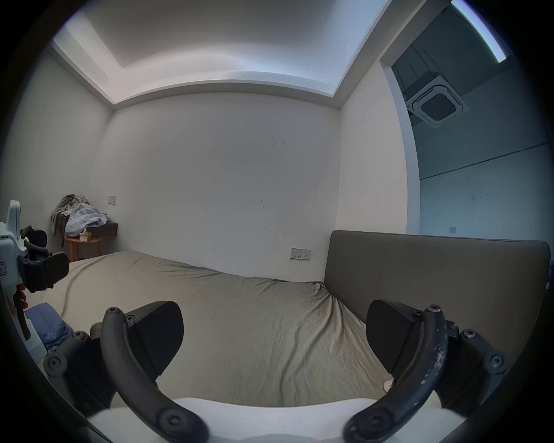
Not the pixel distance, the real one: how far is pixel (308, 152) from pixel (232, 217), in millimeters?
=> 915 millimeters.
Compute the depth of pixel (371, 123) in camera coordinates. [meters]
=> 0.911 meters.
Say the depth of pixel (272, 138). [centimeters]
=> 141.2 centimeters.
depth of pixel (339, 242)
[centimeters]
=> 118.9 centimeters.
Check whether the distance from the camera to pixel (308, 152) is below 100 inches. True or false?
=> True.
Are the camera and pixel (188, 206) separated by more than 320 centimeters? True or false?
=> False.
